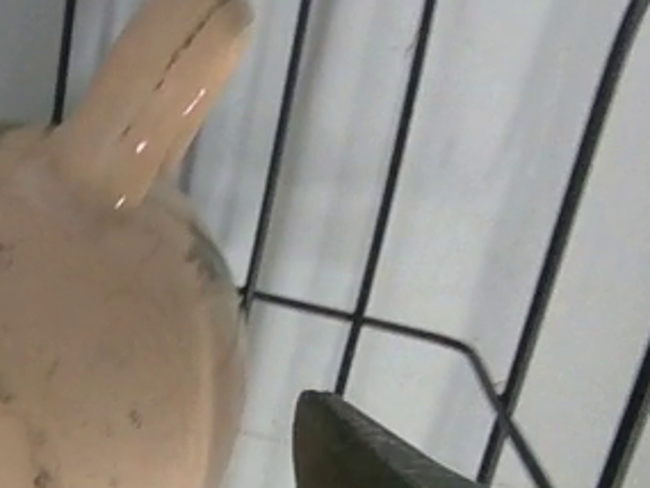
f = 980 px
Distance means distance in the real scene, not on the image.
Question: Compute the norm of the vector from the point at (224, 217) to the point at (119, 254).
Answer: I get 3.9 in.

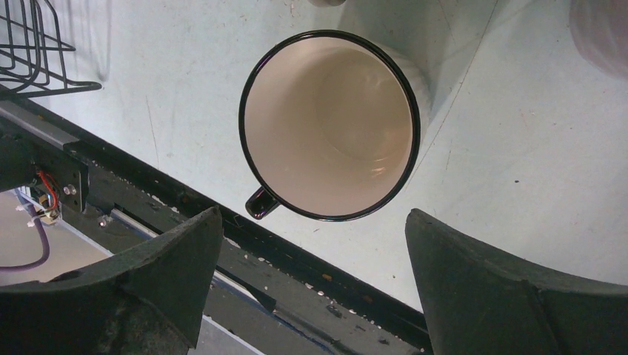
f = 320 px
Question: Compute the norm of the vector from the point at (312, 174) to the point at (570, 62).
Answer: I get 6.3 in.

